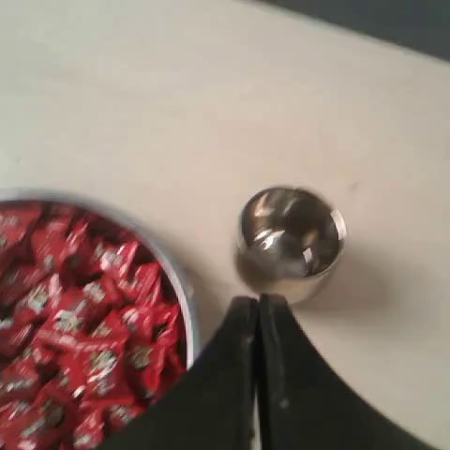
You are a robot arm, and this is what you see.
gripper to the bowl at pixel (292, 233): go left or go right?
Right
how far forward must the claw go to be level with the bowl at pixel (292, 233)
Approximately 21.0 cm
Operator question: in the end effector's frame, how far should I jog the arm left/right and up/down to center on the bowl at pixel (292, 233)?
Right 2.7 cm, down 6.7 cm
